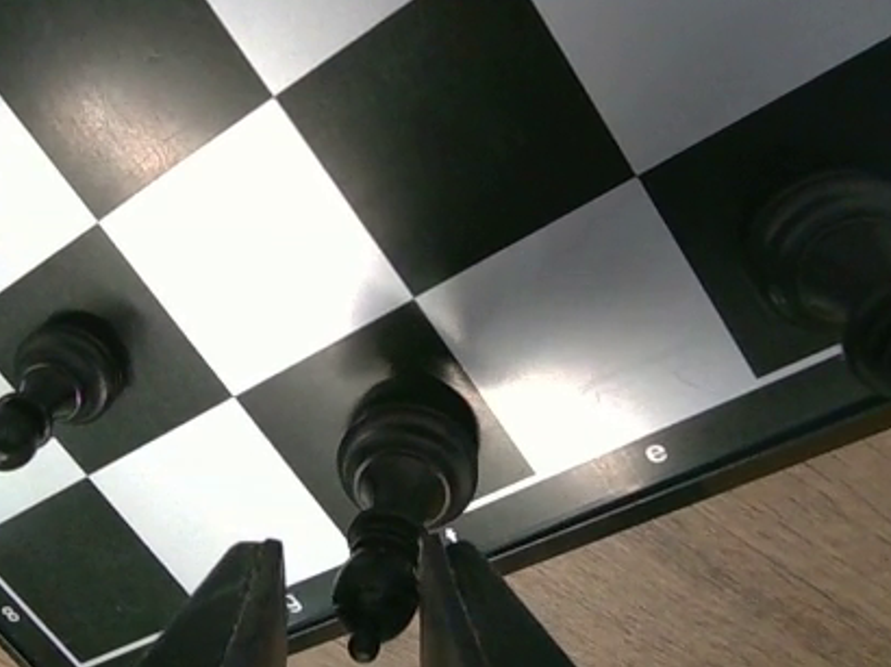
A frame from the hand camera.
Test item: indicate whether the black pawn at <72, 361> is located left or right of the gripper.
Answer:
Looks like left.
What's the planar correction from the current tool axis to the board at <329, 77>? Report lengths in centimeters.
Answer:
Move 0.3 cm to the left and 5.1 cm up.
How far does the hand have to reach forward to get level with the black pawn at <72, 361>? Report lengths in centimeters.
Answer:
3.2 cm more.
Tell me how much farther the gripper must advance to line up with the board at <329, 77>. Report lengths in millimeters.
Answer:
32 mm along the approach axis.
